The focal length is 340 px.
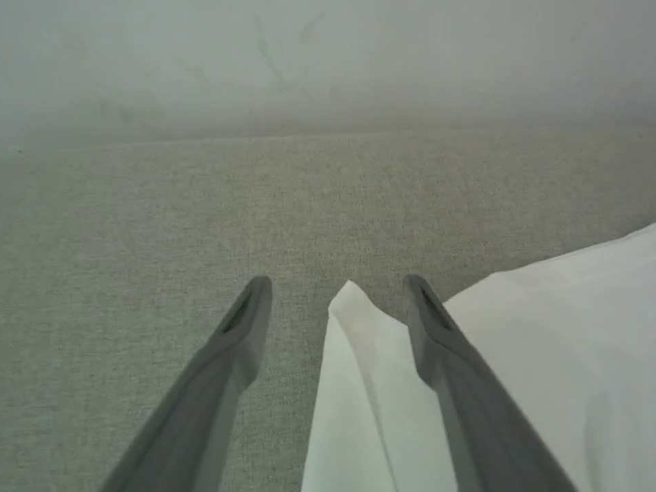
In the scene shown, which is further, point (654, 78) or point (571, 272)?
point (654, 78)

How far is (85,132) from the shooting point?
1.254ft

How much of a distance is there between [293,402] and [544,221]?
0.184m

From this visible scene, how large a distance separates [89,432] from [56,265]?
3.81 inches

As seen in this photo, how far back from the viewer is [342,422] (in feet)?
0.494

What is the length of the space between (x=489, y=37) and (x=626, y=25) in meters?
0.111

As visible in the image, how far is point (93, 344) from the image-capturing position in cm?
17.8

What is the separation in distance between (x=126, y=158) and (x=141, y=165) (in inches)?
0.57

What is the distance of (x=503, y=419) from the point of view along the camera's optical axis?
0.059 m

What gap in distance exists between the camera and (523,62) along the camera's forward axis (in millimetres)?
280

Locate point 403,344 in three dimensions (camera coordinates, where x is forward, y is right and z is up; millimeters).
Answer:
(165, 37, -49)

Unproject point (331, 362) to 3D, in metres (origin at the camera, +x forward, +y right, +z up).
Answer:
(0.165, 0.001, -0.057)

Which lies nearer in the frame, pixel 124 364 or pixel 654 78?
pixel 124 364

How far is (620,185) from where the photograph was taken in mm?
218

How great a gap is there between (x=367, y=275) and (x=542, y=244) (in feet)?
0.364

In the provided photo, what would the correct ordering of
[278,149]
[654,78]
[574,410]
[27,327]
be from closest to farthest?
[574,410]
[27,327]
[278,149]
[654,78]

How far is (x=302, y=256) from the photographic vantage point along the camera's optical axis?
195 millimetres

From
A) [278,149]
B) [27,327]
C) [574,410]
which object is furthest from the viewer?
[278,149]

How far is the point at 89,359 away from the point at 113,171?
12.4cm

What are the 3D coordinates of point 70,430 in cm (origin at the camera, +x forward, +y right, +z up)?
(16.2, -12.1, -8.7)

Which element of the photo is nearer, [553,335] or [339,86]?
[553,335]

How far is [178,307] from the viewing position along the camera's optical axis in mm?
185

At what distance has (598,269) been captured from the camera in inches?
7.28
